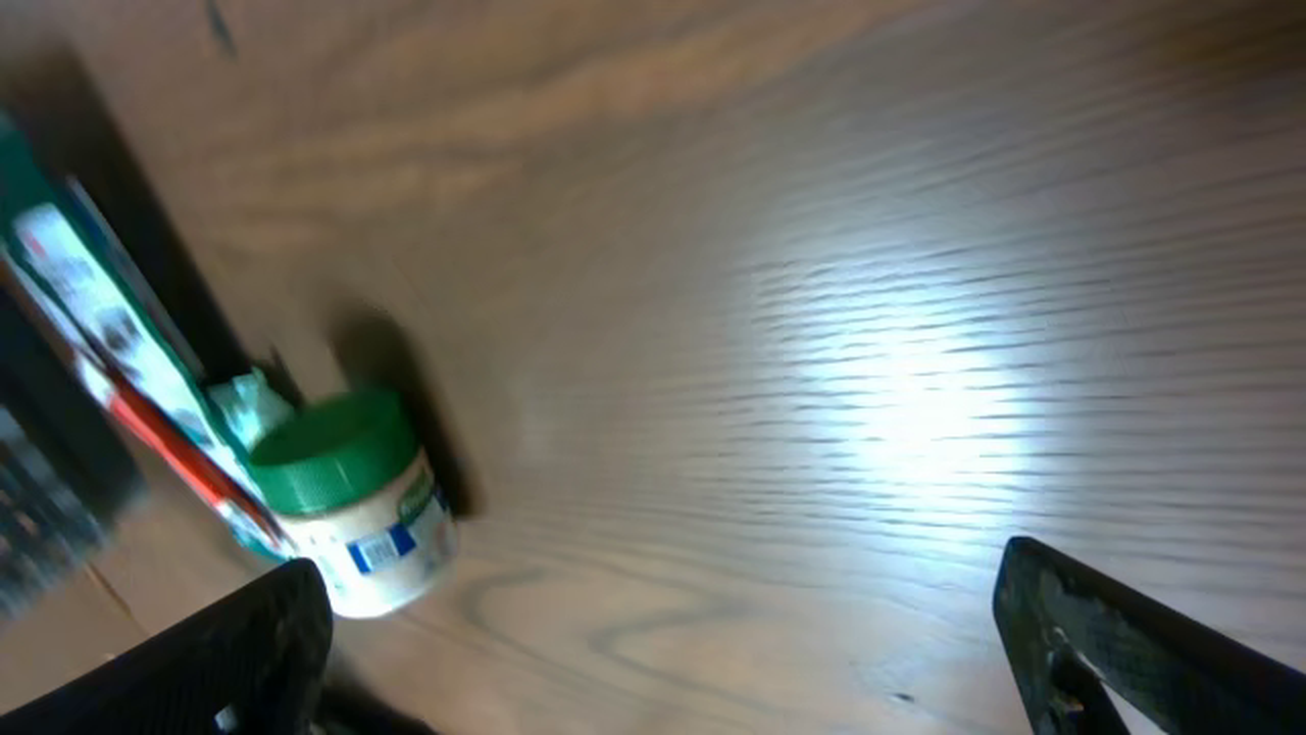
The width across the green lid @ (329, 458) works out to 6.2 centimetres.
The picture puts the green lid @ (329, 458) at a depth of 25.9 centimetres.
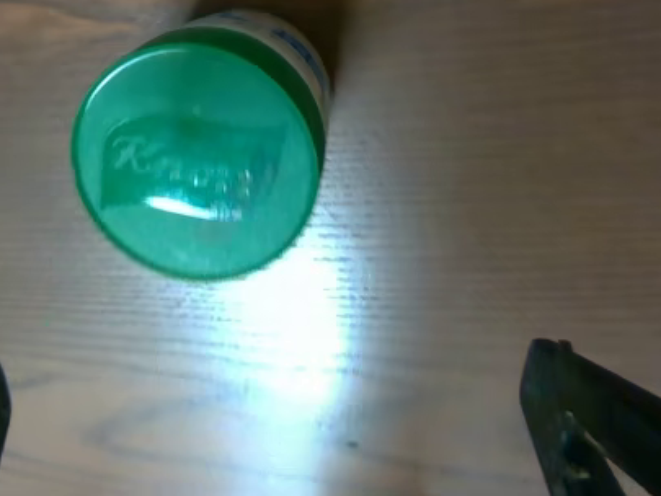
The picture puts the green lid @ (198, 131) at a depth of 12.7 centimetres.
